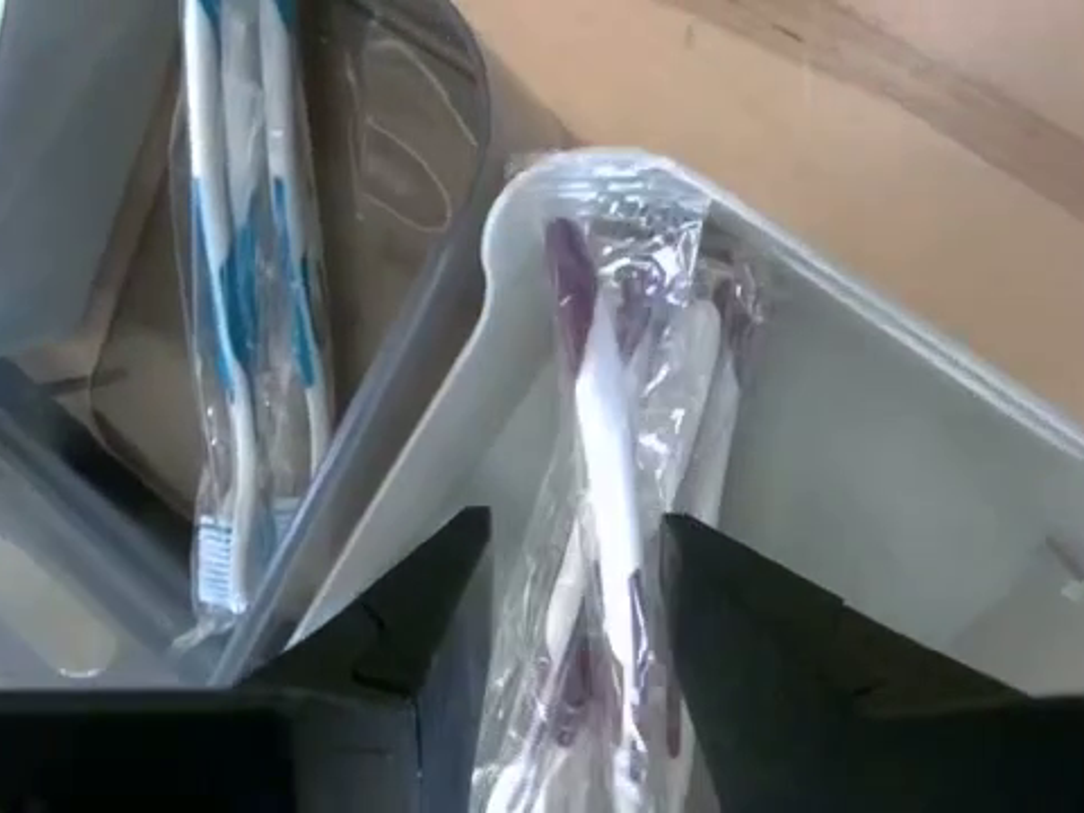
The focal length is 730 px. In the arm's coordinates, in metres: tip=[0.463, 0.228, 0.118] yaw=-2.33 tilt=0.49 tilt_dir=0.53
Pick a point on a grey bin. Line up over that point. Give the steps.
Grey bin: at (23, 441)
Where the gripper would land: (618, 503)
Gap right in the picture ~ -0.211 m
Gap up in the picture ~ -0.019 m, after correcting for the viewing angle (in raw pixels, the point is above the landing spot)
Picture right, in the arm's axes = (cos(yaw), sin(yaw)) = (cos(-2.33), sin(-2.33)) = (-0.688, -0.725)
Picture up, in the arm's axes = (-sin(yaw), cos(yaw)) = (0.725, -0.688)
Move = gap right * picture right + gap up * picture up = -0.211 * (-0.688, -0.725) + (-0.019) * (0.725, -0.688) = (0.131, 0.166) m
Goal = tip + move = (0.463, 0.228) + (0.131, 0.166) = (0.594, 0.394) m
Distance to move = sqrt(0.131**2 + 0.166**2) = 0.211 m
Lined up to begin with (within 0.02 m)? 0.211 >= 0.02, so no
